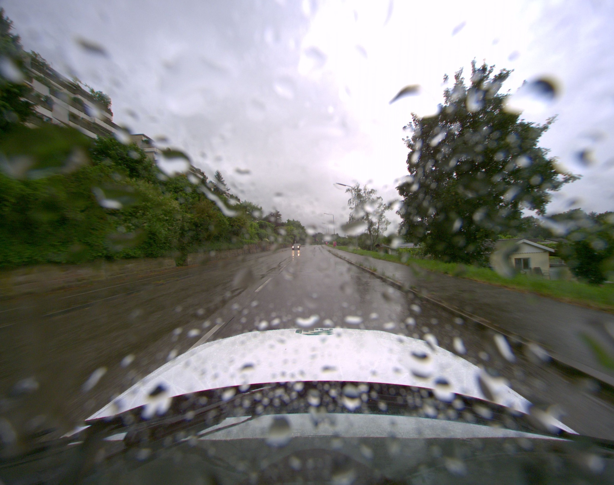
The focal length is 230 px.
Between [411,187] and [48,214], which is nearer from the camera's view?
[48,214]

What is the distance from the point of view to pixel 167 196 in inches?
592

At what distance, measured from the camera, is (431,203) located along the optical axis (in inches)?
619

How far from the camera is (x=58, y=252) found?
820 centimetres

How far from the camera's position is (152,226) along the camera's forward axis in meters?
12.3

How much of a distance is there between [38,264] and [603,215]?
79.4 feet

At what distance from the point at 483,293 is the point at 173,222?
15758 mm

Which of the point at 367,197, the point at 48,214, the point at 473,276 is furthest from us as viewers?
the point at 367,197

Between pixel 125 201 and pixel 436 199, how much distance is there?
18.9 m

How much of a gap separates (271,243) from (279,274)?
41247 mm

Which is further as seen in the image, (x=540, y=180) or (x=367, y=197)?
(x=367, y=197)

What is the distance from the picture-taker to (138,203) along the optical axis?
12652mm

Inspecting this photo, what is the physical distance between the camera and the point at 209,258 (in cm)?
2028

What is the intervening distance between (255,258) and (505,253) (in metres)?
22.5

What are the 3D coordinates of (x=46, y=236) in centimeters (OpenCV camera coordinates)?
(-959, -17, 833)

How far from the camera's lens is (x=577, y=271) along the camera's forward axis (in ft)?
38.9

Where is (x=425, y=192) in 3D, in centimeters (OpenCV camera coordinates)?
(821, -344, 1658)

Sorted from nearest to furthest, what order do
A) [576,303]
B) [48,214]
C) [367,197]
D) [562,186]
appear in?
[576,303]
[48,214]
[562,186]
[367,197]

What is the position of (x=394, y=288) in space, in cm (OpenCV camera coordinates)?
(308, 174, 854)

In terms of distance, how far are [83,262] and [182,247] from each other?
7610 millimetres

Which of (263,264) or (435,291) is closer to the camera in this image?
(435,291)

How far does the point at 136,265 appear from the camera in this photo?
1204 cm

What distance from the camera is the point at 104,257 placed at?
394 inches
